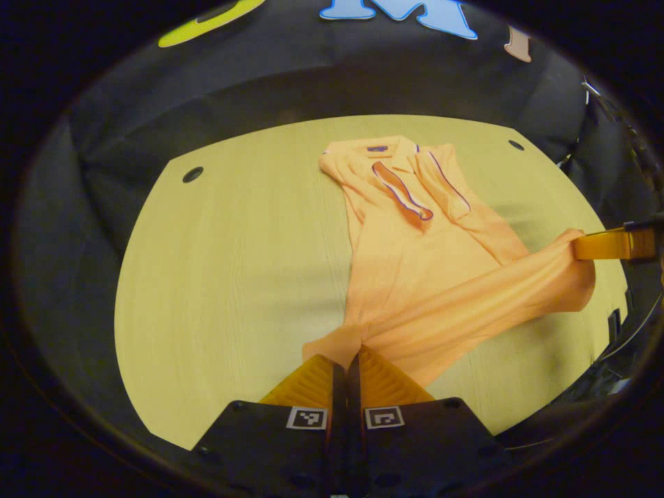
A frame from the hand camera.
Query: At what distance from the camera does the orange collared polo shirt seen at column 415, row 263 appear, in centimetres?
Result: 25.0
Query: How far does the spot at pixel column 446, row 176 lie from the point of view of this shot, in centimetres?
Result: 30.9
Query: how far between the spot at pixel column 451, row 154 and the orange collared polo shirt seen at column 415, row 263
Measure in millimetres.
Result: 277
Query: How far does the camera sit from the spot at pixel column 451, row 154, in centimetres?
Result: 34.4
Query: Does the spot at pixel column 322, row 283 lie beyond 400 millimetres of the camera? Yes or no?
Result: No
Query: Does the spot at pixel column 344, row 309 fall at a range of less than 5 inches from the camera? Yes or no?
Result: No
